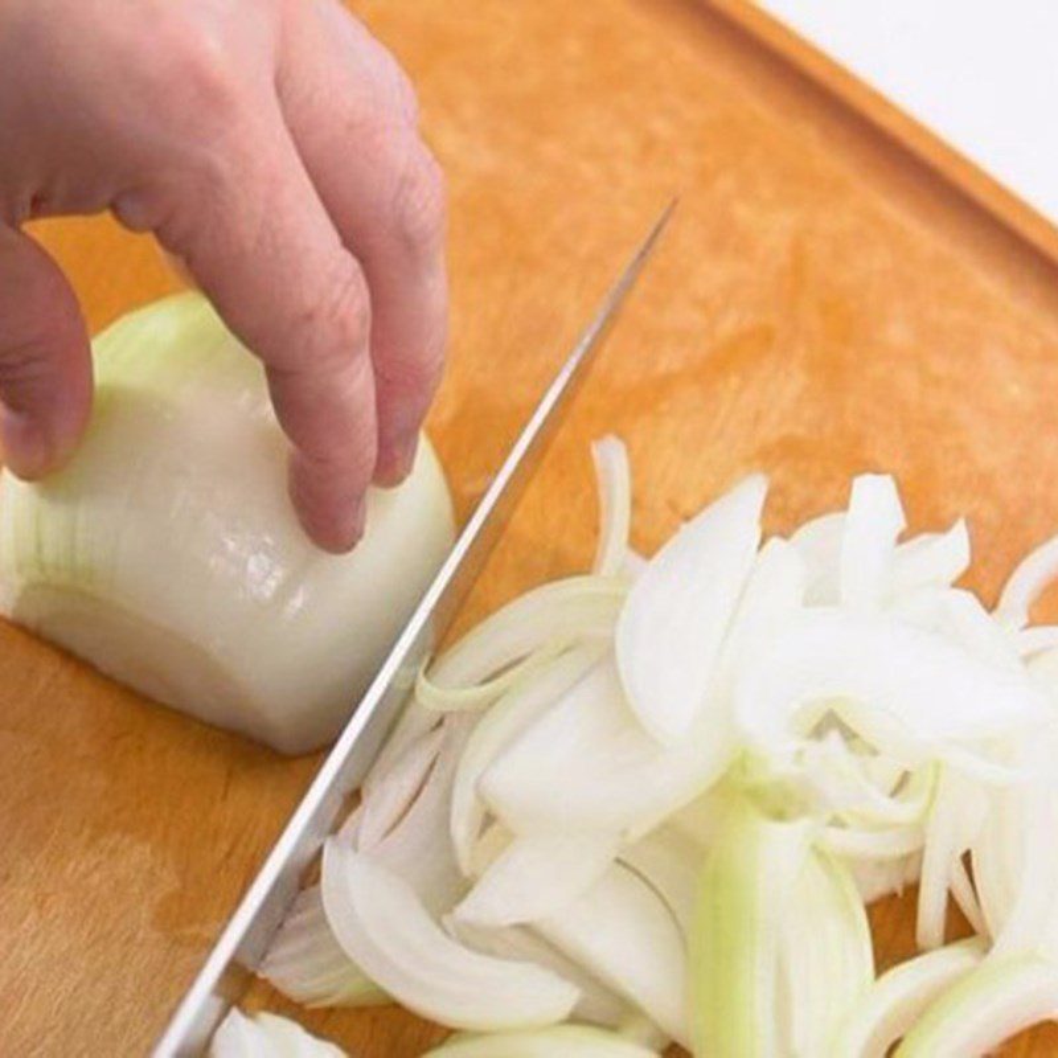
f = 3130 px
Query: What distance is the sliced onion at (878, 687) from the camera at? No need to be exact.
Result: 62 cm.
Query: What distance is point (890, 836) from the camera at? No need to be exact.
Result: 62 cm.
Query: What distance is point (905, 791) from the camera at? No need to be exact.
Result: 62 cm.
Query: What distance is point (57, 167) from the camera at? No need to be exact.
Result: 54 cm.
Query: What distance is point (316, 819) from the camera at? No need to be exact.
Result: 60 cm.
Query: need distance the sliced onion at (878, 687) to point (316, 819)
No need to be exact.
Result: 11 cm.
